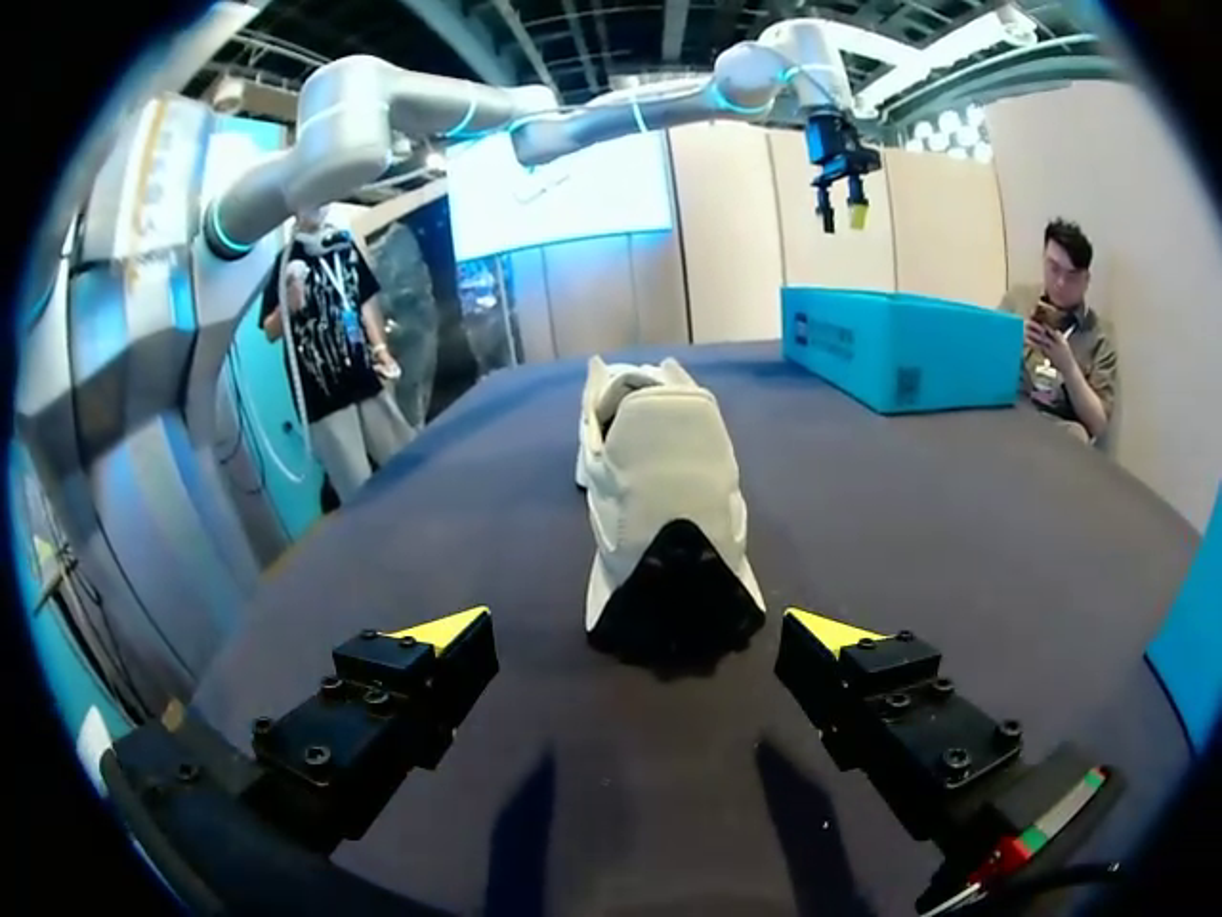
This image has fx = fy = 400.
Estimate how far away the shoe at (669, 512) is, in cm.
17.4
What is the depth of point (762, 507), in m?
0.29
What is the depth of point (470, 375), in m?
2.19
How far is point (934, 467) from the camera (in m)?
0.30
